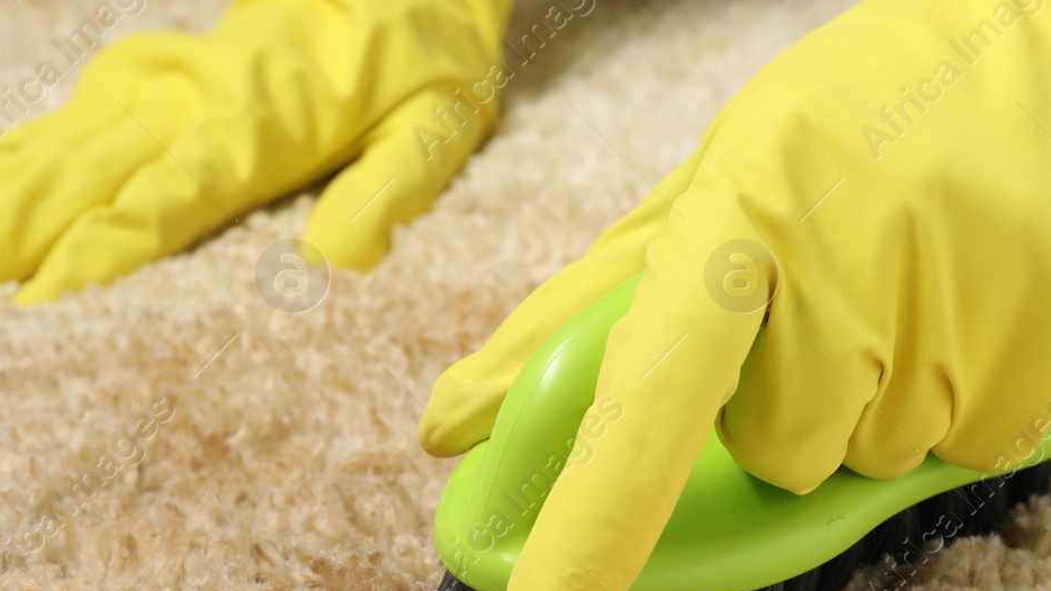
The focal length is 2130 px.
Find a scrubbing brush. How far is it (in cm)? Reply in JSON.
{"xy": [694, 558], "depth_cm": 44.2}
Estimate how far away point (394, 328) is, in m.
0.57
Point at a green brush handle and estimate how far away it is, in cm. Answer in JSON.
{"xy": [703, 517], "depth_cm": 44.5}
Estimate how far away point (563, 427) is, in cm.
42.6
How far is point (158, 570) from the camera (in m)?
0.49
